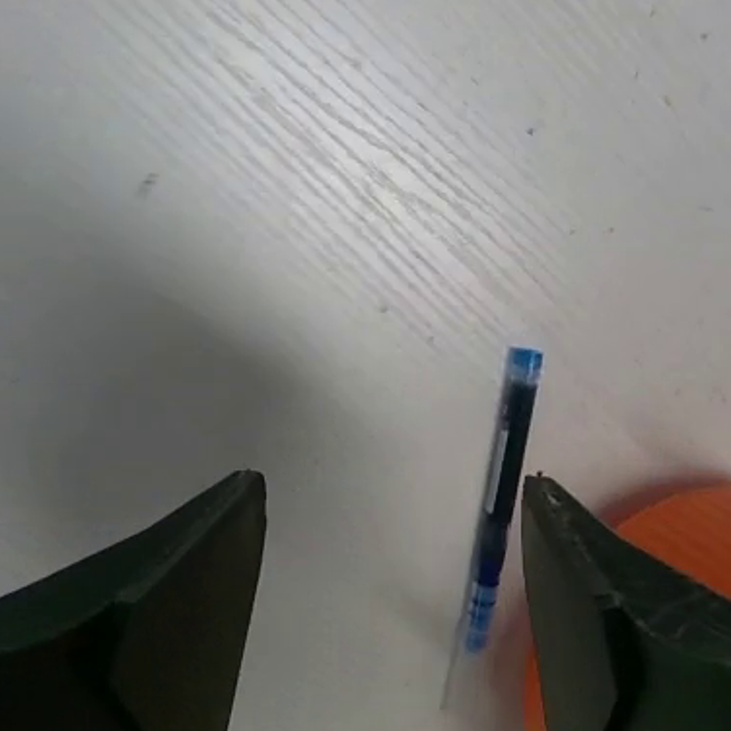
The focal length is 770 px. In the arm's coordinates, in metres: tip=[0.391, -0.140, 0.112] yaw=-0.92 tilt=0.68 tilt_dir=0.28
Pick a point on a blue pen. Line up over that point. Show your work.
Blue pen: pixel (523, 364)
Spot straight below the gripper: (312, 382)
Gap right in the image ≈ 0.070 m
Gap up in the image ≈ 0.003 m
Image right, in the arm's axes = (cos(yaw), sin(yaw)) = (cos(-0.92), sin(-0.92)) = (0.606, -0.796)
Image up, in the arm's axes = (-sin(yaw), cos(yaw)) = (0.796, 0.606)
Move = gap right × image right + gap up × image up = 0.070 × (0.606, -0.796) + 0.003 × (0.796, 0.606) = (0.045, -0.054) m
Goal = tip + move = (0.391, -0.140) + (0.045, -0.054) = (0.436, -0.194) m
Distance to move = √(0.045² + (-0.054)²) = 0.070 m
Lined up already (within 0.02 m)? 0.070 ≥ 0.02, so no
